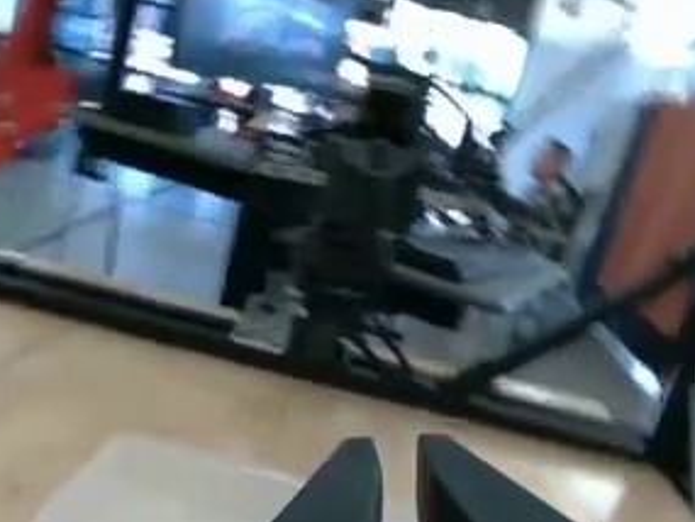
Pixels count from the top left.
Less than 2000 mm from the camera: is that where the spot at 545,401 is? Yes or no?
yes
Where along the depth axis is the spot at 89,150, counting from the camera (mm)?
roughly 1315 mm
distance from camera to the spot at 184,364 (mm)?
roughly 711 mm
closest to cam between the spot at 264,215 and the spot at 688,301?
the spot at 688,301
